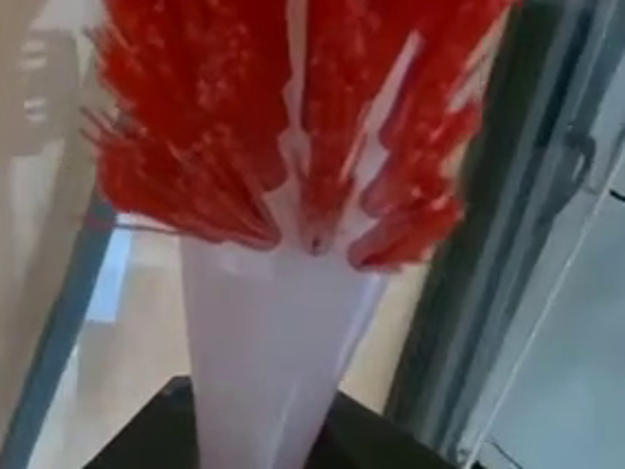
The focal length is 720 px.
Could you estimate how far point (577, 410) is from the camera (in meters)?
1.874

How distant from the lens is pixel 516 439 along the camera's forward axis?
177.8 centimetres

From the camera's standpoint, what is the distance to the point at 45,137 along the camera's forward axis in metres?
0.178

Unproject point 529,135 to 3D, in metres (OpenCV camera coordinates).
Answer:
(0.070, -0.032, 0.257)

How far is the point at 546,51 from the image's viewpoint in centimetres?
25.2

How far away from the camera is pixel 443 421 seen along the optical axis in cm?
27.3

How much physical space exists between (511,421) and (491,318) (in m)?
1.583

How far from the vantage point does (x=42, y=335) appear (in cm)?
19.3

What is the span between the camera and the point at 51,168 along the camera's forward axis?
18.1cm

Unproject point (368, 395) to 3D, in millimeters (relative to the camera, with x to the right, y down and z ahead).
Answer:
(19, 59, 267)

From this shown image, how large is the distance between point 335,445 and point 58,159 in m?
0.130

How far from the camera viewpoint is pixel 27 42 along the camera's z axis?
0.554ft

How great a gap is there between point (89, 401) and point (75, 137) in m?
0.082

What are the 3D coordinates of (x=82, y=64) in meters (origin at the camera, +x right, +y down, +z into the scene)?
(-0.060, -0.044, 0.178)

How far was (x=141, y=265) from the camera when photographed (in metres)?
0.205
